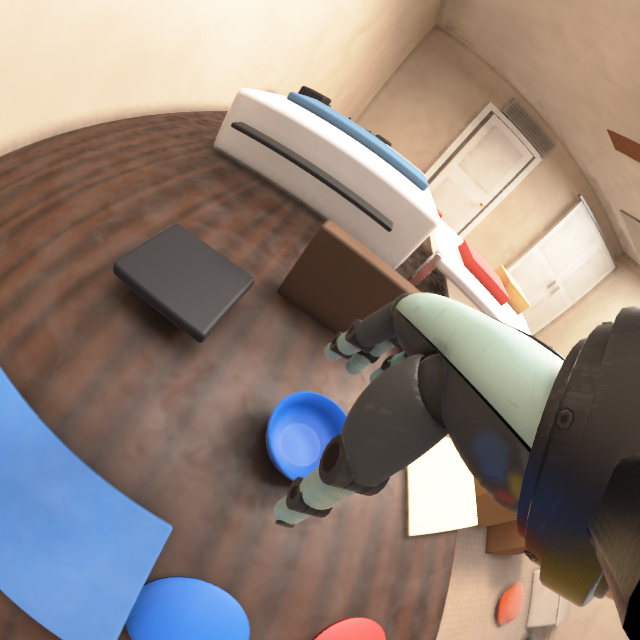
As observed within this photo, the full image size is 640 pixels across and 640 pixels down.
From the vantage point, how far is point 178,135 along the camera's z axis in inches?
20.82

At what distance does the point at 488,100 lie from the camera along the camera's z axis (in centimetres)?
220.1

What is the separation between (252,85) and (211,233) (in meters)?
0.999

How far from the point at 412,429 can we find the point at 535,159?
4.129 metres

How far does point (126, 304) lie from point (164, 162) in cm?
36.7

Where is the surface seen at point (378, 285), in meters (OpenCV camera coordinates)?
(0.073, -0.043, 0.336)

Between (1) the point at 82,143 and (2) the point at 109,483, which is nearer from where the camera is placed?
(2) the point at 109,483

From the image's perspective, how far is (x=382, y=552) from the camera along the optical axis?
0.236 metres

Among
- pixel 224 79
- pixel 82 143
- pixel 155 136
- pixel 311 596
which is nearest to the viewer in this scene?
pixel 311 596

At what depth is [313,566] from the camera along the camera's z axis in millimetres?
196

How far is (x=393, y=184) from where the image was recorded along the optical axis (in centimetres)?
51.2

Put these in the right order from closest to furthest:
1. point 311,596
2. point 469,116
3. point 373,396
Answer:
point 373,396 < point 311,596 < point 469,116

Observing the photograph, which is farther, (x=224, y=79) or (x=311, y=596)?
(x=224, y=79)

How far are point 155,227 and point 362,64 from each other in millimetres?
2362

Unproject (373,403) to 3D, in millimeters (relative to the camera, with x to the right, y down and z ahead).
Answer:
(16, 25, 78)

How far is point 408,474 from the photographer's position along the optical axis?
317 mm

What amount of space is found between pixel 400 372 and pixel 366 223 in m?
0.560

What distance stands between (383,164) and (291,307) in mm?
441

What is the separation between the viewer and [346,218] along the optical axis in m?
0.588

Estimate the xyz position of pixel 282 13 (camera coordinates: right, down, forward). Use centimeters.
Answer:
(-14.0, -114.4, 55.6)

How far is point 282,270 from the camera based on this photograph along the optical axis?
1.416ft

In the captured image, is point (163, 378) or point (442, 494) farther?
point (442, 494)

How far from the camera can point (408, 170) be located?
620 millimetres
